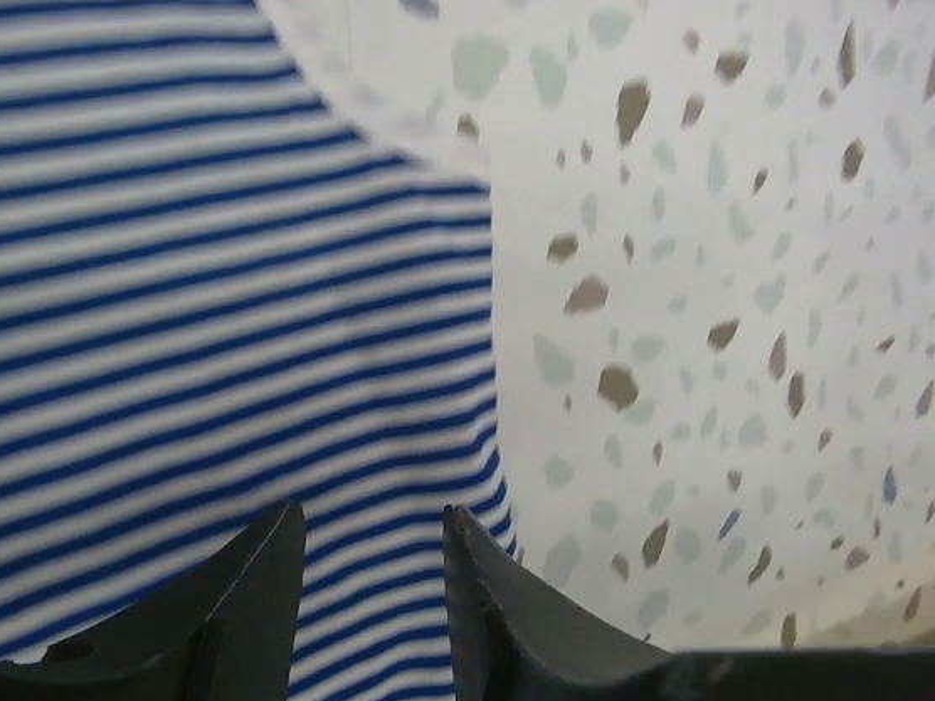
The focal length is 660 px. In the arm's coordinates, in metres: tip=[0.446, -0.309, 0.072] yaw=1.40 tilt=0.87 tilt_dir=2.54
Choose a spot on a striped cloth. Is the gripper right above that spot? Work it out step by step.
Striped cloth: at (163, 303)
Where the gripper would land: (299, 478)
Error right in the picture ~ -0.038 m
Error up in the picture ~ 0.050 m
Picture right, in the arm's axes = (cos(yaw), sin(yaw)) = (cos(1.40), sin(1.40)) = (0.170, 0.985)
Picture up, in the arm's axes = (-sin(yaw), cos(yaw)) = (-0.985, 0.170)
Move = error right * picture right + error up * picture up = -0.038 * (0.170, 0.985) + 0.050 * (-0.985, 0.170) = (-0.056, -0.029) m
New position = tip + move = (0.446, -0.309) + (-0.056, -0.029) = (0.390, -0.338) m
Distance to move = sqrt((-0.056)**2 + (-0.029)**2) = 0.063 m
Lined up (within 0.02 m)? 0.063 >= 0.02, so no
